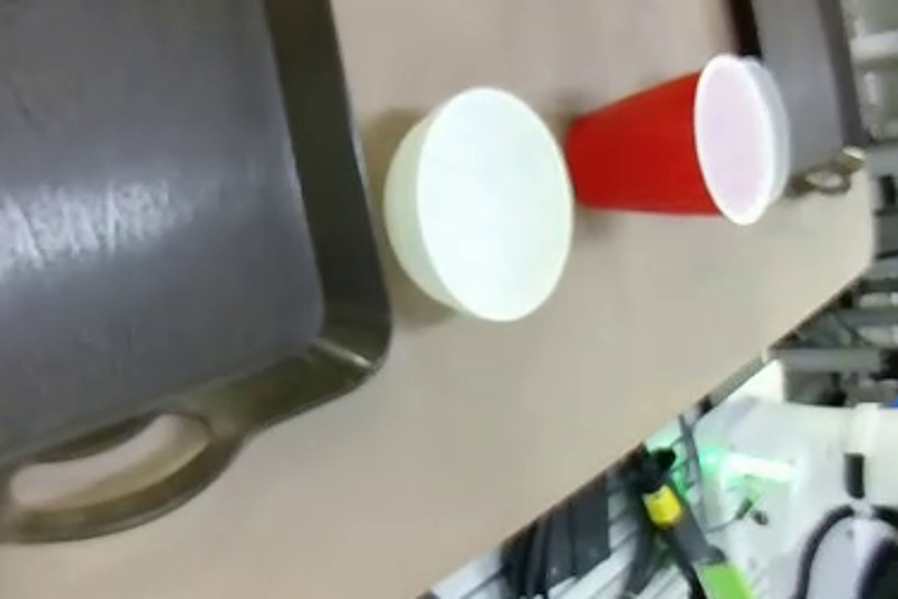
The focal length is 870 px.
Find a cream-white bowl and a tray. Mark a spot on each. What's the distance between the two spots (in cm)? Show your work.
Cream-white bowl: at (477, 190), depth: about 41.6 cm
Tray: at (15, 195), depth: about 29.7 cm
Difference in the image plane: about 17.7 cm
Depth difference = 41.6 - 29.7 = 11.9 cm
Straight-line distance = sqrt(difference in the image plane^2 + depth difference^2) = sqrt(17.7^2 + 11.9^2) = 21.3 cm
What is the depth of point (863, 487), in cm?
85.2
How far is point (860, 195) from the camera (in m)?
1.007
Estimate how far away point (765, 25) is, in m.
0.798
